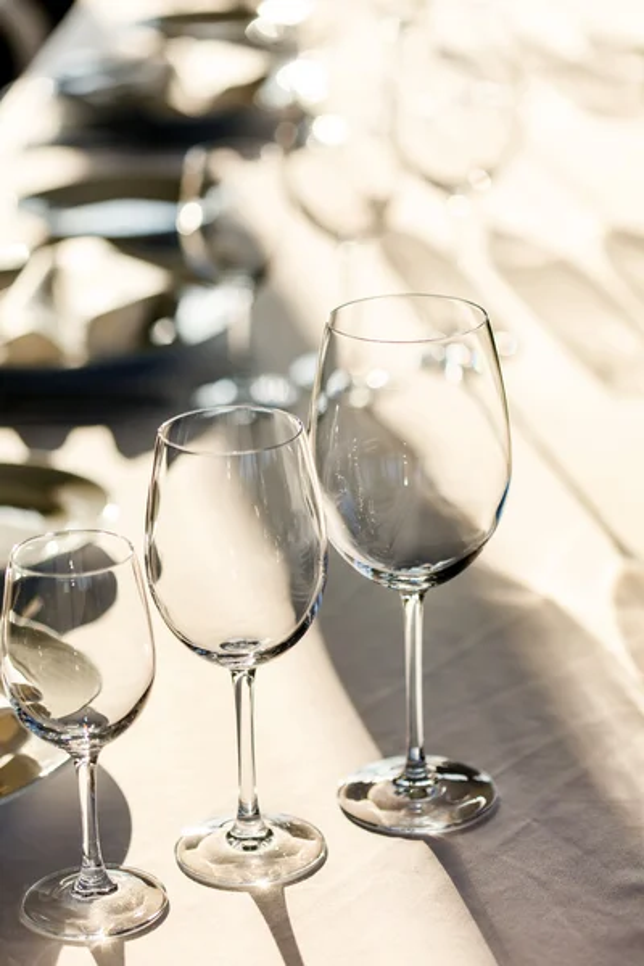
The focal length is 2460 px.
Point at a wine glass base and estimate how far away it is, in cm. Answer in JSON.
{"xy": [417, 804], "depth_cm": 113.4}
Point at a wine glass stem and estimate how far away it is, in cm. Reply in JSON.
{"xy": [414, 691], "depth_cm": 114.2}
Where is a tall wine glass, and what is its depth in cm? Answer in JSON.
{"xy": [412, 503], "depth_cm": 111.8}
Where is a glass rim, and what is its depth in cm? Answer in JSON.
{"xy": [411, 297], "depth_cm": 111.6}
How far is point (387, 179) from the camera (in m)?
1.68
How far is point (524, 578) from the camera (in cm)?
134.2
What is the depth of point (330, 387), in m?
1.11
